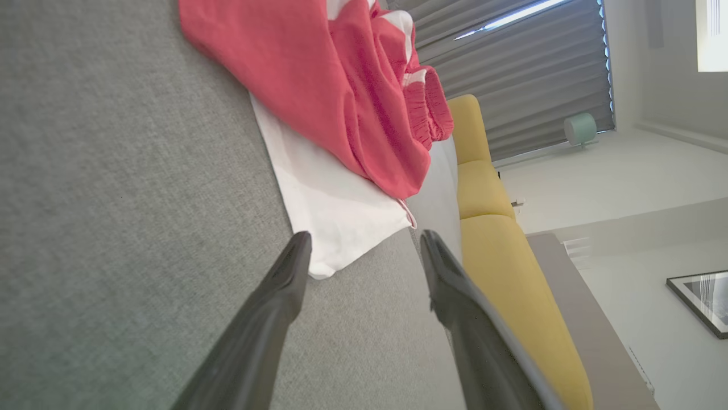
distance from point <515, 188> to point <114, 155>? Answer in millimeters.
2939
Point <566, 125> — depth? Answer in millimeters.
2853
Now find how far point <297, 110> is from point <333, 39>. Answer in millimeters.
55
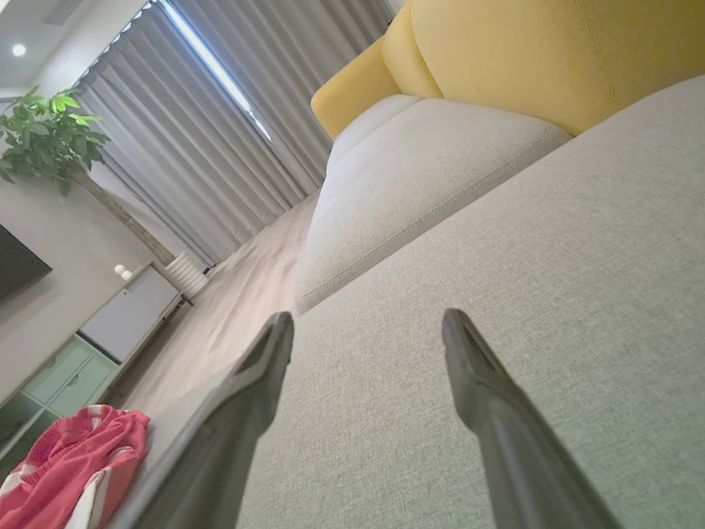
distance from point <617, 49> to point <213, 480>? Answer in millimeters.
634
Point <21, 250> — depth? Answer in millimeters.
2419
Now find how far point <28, 500> is from point <438, 38>. Answer in millimeters.
1308
